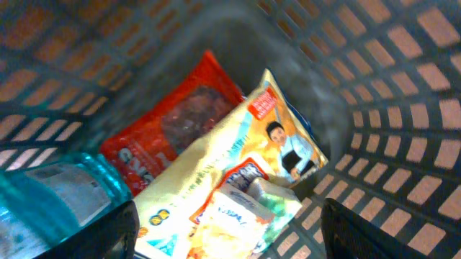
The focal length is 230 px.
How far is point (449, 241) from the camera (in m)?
0.140
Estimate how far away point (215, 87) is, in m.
0.243
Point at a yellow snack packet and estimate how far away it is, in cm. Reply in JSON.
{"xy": [258, 144], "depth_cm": 21.7}
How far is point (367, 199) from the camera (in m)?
0.203
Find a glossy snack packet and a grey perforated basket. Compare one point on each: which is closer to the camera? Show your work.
Glossy snack packet: pixel (141, 150), depth ≈ 24.0 cm
Grey perforated basket: pixel (361, 56), depth ≈ 20.6 cm
Depths: 20.6 < 24.0
Closer to the camera: grey perforated basket
